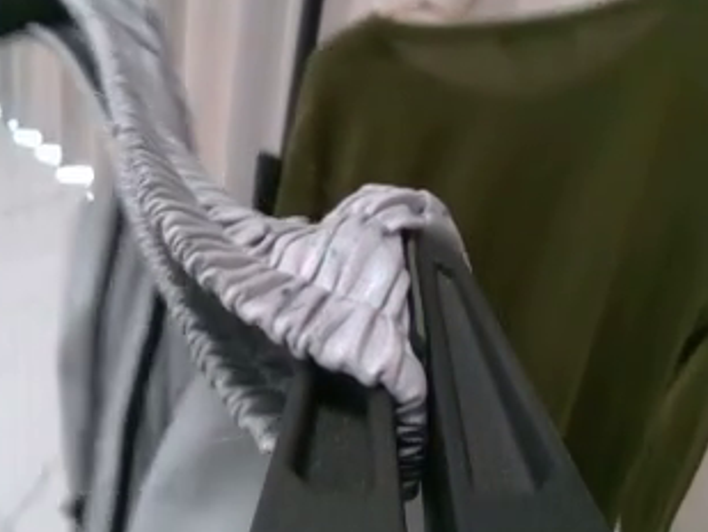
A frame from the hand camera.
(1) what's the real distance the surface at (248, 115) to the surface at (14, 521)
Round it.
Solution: 103cm
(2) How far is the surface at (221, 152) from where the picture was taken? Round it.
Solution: 188cm
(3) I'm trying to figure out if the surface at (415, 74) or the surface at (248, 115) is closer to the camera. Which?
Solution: the surface at (415, 74)
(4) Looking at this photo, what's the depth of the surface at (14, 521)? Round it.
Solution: 120cm
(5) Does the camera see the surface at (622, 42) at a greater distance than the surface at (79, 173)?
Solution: no
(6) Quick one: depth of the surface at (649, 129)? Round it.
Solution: 59cm
